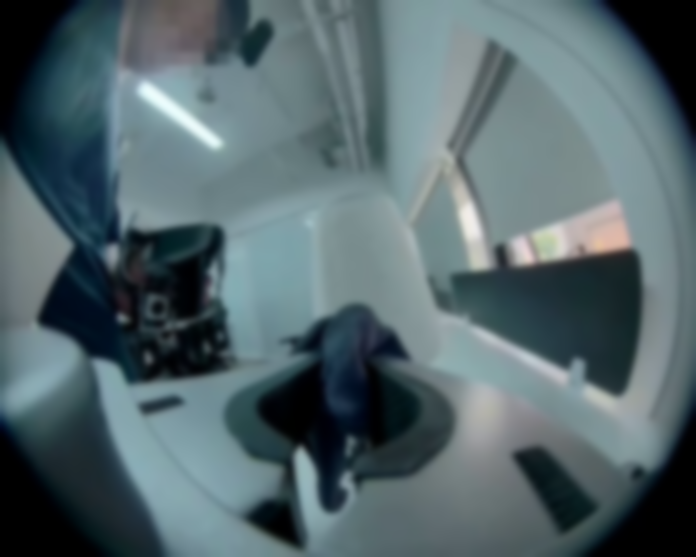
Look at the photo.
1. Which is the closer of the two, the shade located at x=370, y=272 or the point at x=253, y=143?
the shade located at x=370, y=272
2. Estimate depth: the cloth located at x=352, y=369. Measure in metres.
0.080 m
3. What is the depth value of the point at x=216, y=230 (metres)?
0.144 m
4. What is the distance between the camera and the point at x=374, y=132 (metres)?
2.210 m
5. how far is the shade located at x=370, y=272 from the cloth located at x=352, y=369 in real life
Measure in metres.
0.091 m
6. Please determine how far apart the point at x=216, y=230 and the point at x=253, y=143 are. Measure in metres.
3.660 m
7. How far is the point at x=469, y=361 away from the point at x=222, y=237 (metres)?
0.683 m
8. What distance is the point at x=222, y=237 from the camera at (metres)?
0.151 m
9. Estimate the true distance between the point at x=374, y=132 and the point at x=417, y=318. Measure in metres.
3.196 m
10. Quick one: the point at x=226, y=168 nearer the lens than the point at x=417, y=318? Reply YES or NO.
NO
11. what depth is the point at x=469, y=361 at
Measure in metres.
0.427 m
